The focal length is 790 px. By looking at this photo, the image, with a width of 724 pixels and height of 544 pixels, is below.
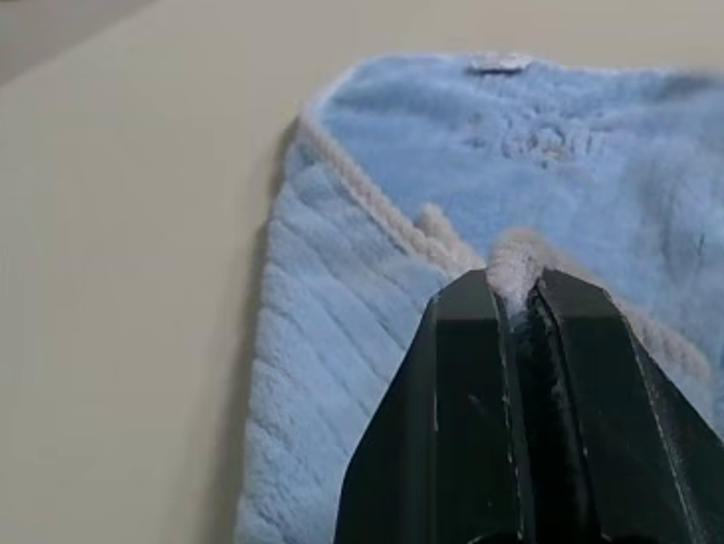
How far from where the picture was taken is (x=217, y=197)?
32.6cm

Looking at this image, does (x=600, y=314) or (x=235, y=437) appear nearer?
(x=600, y=314)

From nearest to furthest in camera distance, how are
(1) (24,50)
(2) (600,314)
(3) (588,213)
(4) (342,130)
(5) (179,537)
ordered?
1. (2) (600,314)
2. (5) (179,537)
3. (3) (588,213)
4. (4) (342,130)
5. (1) (24,50)

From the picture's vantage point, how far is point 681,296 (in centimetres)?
22.7

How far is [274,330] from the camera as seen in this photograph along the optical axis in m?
0.236

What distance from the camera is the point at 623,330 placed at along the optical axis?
7.5 centimetres

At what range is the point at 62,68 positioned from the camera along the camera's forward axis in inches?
18.55

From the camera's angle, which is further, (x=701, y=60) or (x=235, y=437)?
(x=701, y=60)

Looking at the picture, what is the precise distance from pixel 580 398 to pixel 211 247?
245 millimetres

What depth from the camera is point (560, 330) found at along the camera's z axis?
0.075 m

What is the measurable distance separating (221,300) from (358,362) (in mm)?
74

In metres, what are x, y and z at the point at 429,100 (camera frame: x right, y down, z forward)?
(0.031, -0.080, 0.358)

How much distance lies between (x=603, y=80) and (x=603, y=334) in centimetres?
30.7

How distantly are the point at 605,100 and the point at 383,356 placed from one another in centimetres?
18.6

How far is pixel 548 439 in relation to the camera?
0.068 meters

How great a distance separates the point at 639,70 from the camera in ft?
1.158

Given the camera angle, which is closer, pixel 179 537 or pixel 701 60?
pixel 179 537

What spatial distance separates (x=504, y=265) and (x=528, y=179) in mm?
212

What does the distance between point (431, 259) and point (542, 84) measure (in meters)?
0.147

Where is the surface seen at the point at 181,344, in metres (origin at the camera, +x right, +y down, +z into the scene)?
(-0.057, 0.023, 0.258)

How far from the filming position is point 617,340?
7.4cm

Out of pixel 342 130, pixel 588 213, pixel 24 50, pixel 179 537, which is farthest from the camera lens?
pixel 24 50

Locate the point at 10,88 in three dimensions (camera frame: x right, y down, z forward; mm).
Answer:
(-200, -106, 461)
